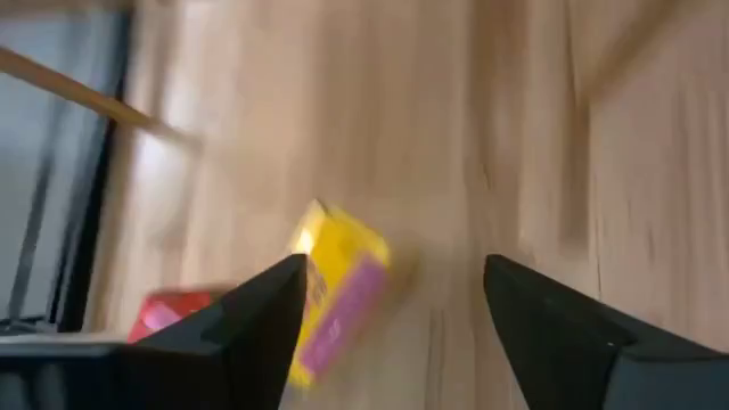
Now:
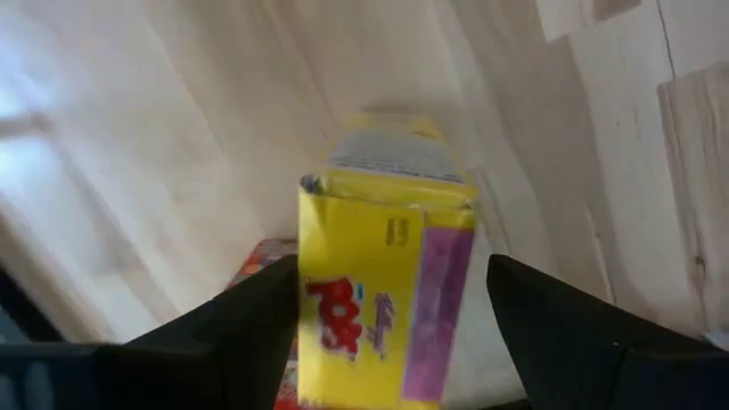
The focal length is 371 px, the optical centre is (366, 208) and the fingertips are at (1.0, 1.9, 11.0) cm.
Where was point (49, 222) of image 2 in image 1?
[149, 205]
